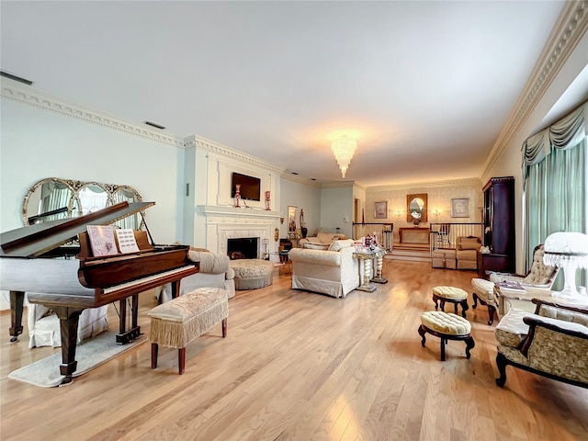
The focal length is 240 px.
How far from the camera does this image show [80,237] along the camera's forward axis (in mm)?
1868

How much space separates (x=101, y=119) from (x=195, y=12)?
10.2 ft

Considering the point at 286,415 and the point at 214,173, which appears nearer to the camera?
the point at 286,415

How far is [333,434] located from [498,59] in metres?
3.63

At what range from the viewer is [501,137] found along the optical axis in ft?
15.4

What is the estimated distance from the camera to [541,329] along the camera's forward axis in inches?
66.6

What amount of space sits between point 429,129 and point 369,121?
1.22 meters

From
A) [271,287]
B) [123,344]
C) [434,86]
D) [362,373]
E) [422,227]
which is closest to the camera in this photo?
[362,373]

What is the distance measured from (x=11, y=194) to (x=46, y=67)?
1765 millimetres

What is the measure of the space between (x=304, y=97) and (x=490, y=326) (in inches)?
150

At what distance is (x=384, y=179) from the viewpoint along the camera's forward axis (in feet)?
30.4

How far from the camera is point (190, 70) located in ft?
9.11

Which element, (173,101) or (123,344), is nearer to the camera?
(123,344)

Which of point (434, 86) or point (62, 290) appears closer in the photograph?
point (62, 290)

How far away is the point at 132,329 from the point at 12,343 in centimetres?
113

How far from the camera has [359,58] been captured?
2512mm

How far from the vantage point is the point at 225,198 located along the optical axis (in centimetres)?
571

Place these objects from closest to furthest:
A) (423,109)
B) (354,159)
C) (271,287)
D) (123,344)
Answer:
(123,344)
(423,109)
(271,287)
(354,159)

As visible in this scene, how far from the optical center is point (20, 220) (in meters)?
3.34

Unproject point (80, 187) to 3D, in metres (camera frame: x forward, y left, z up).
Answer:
(3.83, 3.37, 0.51)

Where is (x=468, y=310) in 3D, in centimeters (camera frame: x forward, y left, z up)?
(368, -264, -136)

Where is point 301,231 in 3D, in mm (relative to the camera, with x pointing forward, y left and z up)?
(9328, -300, -405)

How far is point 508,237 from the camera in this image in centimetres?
405
